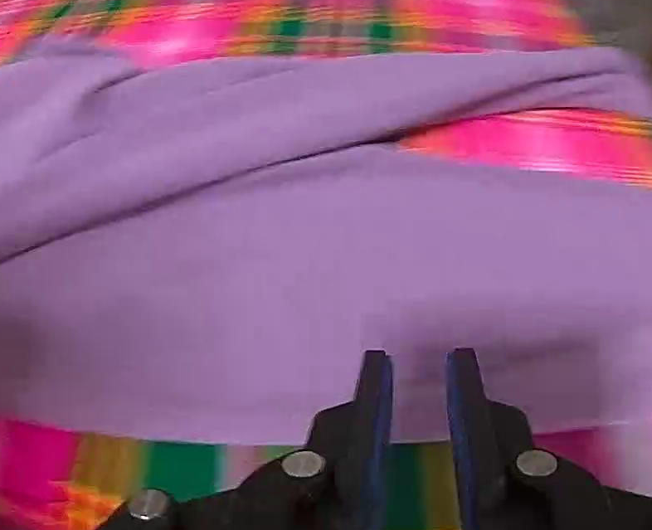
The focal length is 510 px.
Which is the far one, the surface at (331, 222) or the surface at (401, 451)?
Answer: The surface at (331, 222).
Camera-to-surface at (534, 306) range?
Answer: ~21.5 cm.
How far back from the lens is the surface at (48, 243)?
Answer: ~24.5 cm.
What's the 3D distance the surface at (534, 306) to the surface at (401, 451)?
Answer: ~9.0 cm.
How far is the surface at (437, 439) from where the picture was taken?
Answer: ~18.2 cm.
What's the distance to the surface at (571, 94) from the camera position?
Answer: ~32.0 cm.
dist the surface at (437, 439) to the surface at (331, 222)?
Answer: ~11.4 cm.
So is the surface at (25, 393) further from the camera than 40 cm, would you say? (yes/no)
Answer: No.
